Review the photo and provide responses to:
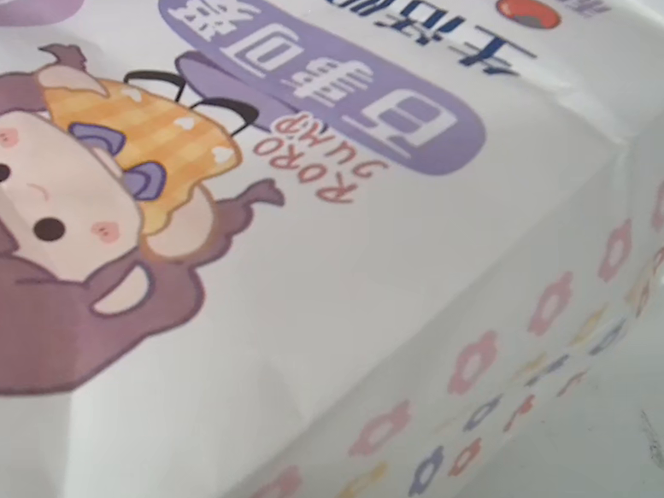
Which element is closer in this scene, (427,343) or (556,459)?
(427,343)

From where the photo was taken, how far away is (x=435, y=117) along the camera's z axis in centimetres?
15.2

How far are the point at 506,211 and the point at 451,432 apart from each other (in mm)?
48

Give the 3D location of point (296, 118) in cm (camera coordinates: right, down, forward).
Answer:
(-1.0, -3.0, 14.3)

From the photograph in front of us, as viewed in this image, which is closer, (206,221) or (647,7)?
(206,221)

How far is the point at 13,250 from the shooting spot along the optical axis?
0.093 metres

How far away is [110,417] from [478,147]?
0.342 feet

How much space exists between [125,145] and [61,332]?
0.051 m

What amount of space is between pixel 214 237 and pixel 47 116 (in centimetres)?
5.1

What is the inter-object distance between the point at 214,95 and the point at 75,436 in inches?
3.55

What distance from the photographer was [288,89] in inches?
5.93

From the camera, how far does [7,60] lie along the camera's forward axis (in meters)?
0.133

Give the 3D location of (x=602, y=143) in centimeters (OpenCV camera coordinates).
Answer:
(6.1, -2.3, 15.6)

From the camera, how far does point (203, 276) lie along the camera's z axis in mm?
103

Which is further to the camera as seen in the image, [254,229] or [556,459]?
[556,459]

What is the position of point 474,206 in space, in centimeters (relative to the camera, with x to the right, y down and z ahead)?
(2.9, -0.8, 13.5)

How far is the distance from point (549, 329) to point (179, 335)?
98 mm

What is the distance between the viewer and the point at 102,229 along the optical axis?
0.104 meters

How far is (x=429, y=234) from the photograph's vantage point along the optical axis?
127 millimetres

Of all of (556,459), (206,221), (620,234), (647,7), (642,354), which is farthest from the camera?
(642,354)

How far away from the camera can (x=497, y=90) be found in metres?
0.164

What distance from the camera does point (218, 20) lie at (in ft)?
0.541

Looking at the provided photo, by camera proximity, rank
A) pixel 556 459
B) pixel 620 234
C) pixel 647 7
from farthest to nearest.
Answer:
1. pixel 556 459
2. pixel 647 7
3. pixel 620 234
